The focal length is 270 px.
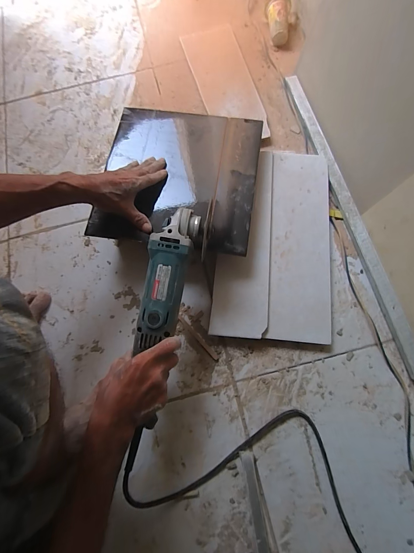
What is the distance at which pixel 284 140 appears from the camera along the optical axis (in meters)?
0.616

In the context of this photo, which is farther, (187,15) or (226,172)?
(187,15)

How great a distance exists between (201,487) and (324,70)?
0.880 meters

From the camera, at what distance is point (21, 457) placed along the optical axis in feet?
0.621

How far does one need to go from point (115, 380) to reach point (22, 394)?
17.5cm

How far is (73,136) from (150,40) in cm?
37.9

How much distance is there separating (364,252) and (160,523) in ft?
1.966

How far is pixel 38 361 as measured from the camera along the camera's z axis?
0.199 meters

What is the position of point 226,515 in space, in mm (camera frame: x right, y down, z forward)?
(34, 393, 448)

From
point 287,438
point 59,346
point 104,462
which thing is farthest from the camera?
point 59,346

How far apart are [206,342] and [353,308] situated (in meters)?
0.292

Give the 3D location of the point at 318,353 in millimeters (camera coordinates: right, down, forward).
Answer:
(210, 142, 491)

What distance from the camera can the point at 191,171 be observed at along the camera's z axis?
0.518m

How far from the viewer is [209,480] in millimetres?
459

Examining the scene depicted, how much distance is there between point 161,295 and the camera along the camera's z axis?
385 mm

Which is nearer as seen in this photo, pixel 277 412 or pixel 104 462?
pixel 104 462

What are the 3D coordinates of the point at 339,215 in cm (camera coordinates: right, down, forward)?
(28.2, -13.0, 55.0)

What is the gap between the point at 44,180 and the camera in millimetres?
376

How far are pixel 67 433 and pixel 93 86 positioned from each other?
805 millimetres

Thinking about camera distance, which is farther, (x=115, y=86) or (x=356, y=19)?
(x=115, y=86)

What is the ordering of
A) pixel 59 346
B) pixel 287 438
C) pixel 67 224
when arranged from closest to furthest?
pixel 287 438
pixel 59 346
pixel 67 224

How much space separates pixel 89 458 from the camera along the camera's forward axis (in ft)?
1.015

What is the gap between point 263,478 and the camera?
1.485ft
